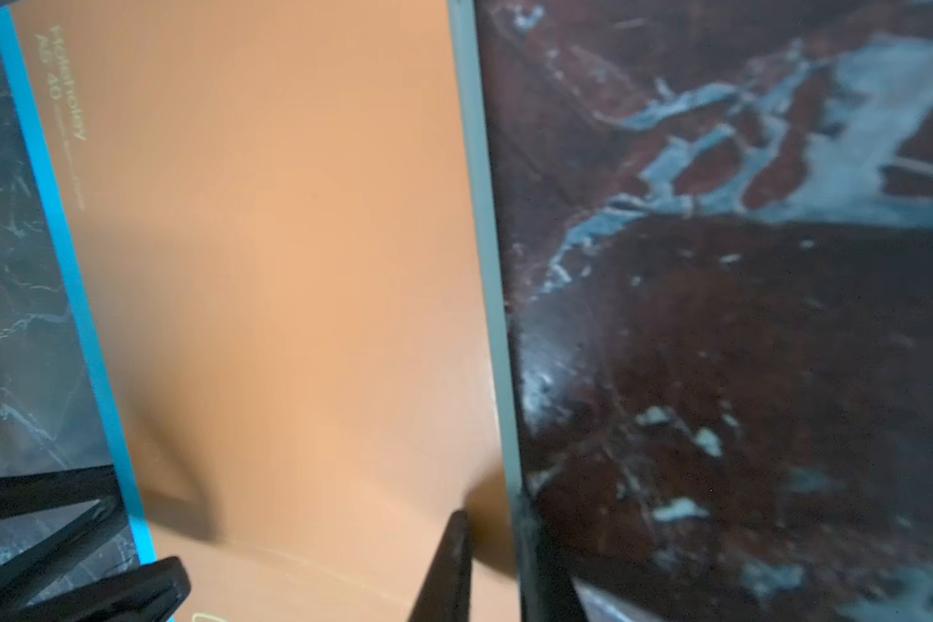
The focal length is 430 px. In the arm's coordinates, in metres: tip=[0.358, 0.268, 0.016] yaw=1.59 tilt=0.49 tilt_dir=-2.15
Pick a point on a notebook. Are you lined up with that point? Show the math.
Notebook: at (252, 119)
Where the gripper would land: (497, 529)
Gap right in the picture ≈ -0.061 m
Gap up in the picture ≈ 0.083 m
Picture right, in the arm's axes = (cos(yaw), sin(yaw)) = (cos(1.59), sin(1.59)) = (-0.019, 1.000)
Picture up, in the arm's axes = (-sin(yaw), cos(yaw)) = (-1.000, -0.019)
Move = gap right × picture right + gap up × picture up = -0.061 × (-0.019, 1.000) + 0.083 × (-1.000, -0.019) = (-0.082, -0.063) m
Goal = tip + move = (0.358, 0.268) + (-0.082, -0.063) = (0.276, 0.205) m
Length of the move = √((-0.082)² + (-0.063)²) = 0.103 m
Lined up (within 0.02 m)? 0.103 ≥ 0.02, so no
